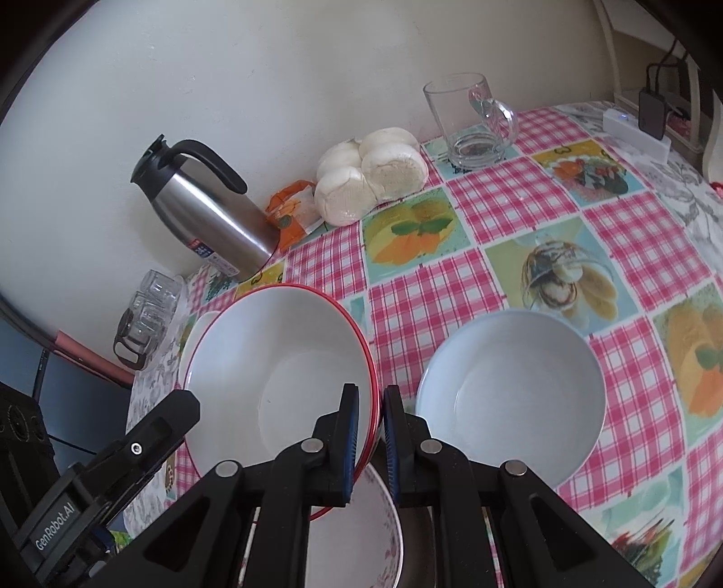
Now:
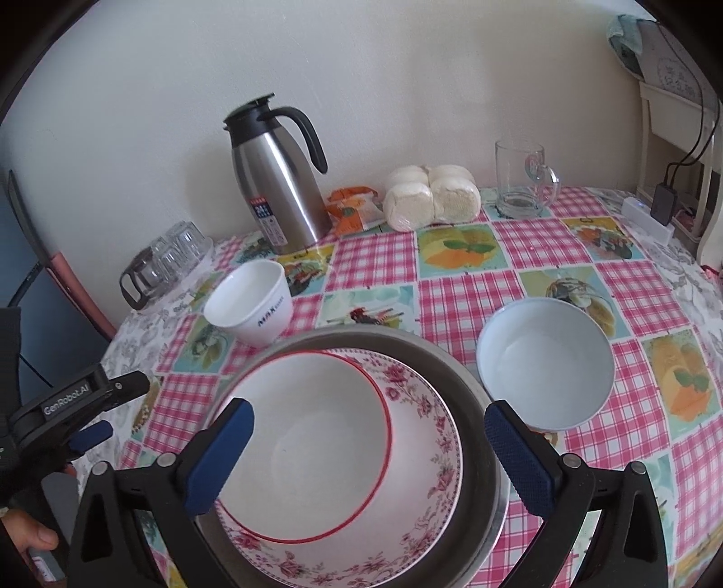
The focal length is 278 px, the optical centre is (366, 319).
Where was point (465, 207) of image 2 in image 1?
[407, 178]
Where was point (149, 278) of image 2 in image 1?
[139, 337]
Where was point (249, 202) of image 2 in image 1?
[188, 246]
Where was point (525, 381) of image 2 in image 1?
[491, 420]
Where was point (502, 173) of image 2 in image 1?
[443, 121]
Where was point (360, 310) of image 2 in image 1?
hidden
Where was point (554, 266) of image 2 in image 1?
[529, 228]
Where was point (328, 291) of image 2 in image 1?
hidden
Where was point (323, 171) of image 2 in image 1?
[243, 191]
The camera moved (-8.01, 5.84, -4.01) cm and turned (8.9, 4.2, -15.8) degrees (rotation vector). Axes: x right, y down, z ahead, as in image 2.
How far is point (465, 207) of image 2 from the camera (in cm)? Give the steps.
Match in image 1: (407, 178)
Lens distortion: too large to triangulate
Estimated depth ≈ 36.8 cm
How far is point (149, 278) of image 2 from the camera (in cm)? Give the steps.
Match in image 1: (139, 337)
Lens distortion: too large to triangulate
Estimated depth ≈ 51.7 cm
